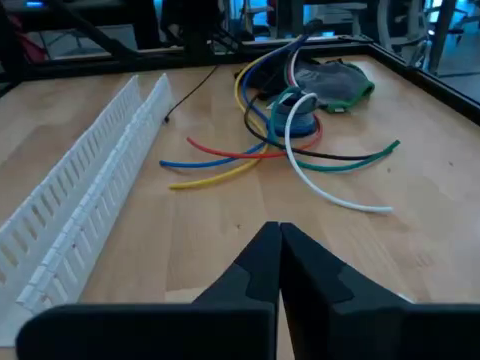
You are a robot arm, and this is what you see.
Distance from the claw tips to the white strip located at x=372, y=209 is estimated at 21.3 cm.
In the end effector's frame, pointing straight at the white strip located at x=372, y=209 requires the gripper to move down.
